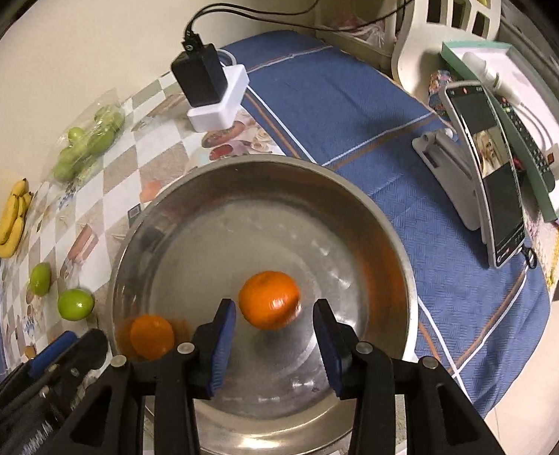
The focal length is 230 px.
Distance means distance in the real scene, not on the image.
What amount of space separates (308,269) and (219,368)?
0.362 feet

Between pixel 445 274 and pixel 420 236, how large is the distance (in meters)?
0.04

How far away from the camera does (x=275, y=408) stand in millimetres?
131

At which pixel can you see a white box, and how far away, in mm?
(216, 116), 228 mm

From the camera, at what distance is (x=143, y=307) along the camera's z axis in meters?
0.17

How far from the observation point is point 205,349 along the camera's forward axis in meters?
0.07

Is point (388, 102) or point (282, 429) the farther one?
point (388, 102)

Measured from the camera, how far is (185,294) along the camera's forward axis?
174 mm

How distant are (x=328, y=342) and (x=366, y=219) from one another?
9.5cm

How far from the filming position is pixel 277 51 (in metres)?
0.32

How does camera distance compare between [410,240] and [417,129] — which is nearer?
[410,240]

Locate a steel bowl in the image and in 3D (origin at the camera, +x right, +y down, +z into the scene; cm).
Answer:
[348,199], at (4.9, -2.0, 15.7)

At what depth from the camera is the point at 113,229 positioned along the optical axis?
21.4 centimetres

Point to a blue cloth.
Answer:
(348, 109)

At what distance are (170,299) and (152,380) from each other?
127mm

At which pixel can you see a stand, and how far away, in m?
(452, 178), 0.176 m

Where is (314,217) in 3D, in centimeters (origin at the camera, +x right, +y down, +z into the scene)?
(2.8, -0.8, 17.9)

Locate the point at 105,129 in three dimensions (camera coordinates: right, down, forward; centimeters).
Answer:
(-26.4, -15.9, 25.2)

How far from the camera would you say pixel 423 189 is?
18.4cm

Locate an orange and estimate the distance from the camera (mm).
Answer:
(269, 300), 122 mm

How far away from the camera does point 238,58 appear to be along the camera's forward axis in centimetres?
32.4
